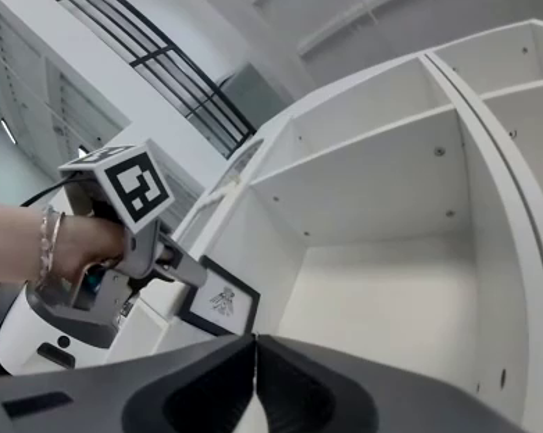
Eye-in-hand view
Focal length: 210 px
1. Depth comparison between point column 114, row 367 and point column 232, row 145: which is farther?
point column 232, row 145
2. Need the closer of point column 306, row 39 and point column 195, row 337 to the camera.
point column 195, row 337
3. How far does the camera sit from point column 286, row 390, in cm? Digits only.
7.4
4. Is point column 411, row 293 nearer than 80 cm to the camera or not?
Yes
5. What distance is there between point column 114, row 367 and point column 411, row 293, in cm? Digits only.
40.8
6. So how far is point column 132, row 332 from point column 232, row 145, in cm? Digits only.
256.4
7. Is the camera more than 28 cm away from point column 132, row 332?
Yes
8. Measure how far point column 195, row 337 and point column 286, row 390 are from each other. Measure in cm. Digits only.
28.9
